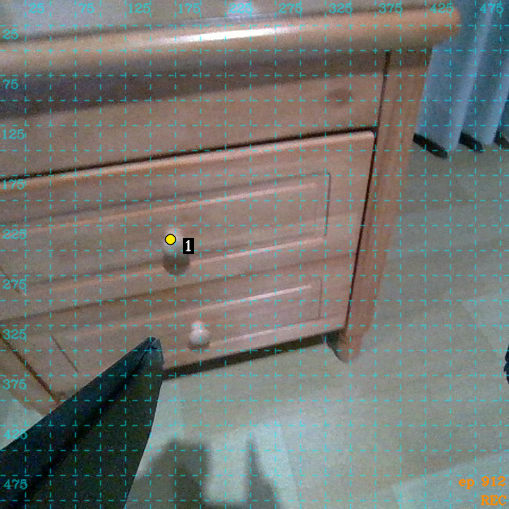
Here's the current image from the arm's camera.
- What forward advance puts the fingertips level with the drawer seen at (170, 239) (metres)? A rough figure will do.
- about 0.26 m
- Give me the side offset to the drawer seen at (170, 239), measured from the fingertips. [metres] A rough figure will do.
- left by 0.12 m
